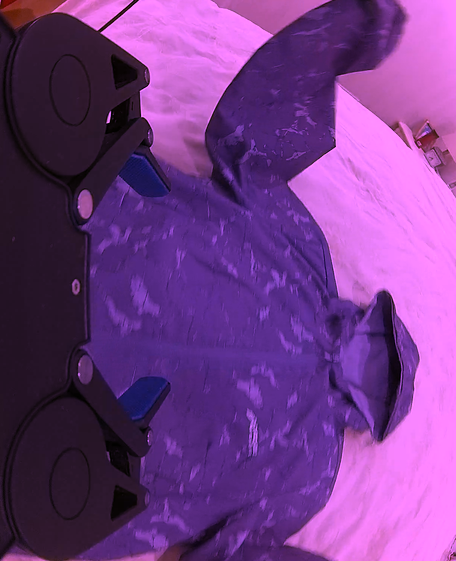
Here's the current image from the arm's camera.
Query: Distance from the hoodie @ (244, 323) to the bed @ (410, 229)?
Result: Looks like 58.8 cm.
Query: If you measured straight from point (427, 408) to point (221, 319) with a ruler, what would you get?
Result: About 52.2 cm.
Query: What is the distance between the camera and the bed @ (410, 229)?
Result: Around 60.9 cm.
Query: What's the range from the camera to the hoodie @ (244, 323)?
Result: Maybe 28.1 cm.
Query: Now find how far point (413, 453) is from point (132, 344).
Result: 55.0 cm
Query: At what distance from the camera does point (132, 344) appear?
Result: Point (132, 344) sits about 22.2 cm away.
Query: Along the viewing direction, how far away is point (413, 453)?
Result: Close to 38.0 cm.
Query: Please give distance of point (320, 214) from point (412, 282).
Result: Around 31.1 cm.
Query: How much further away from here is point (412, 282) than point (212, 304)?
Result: It's 26.4 cm deeper.
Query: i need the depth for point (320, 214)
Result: It's roughly 42.0 cm from the lens.
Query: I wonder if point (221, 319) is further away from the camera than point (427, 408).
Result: No.
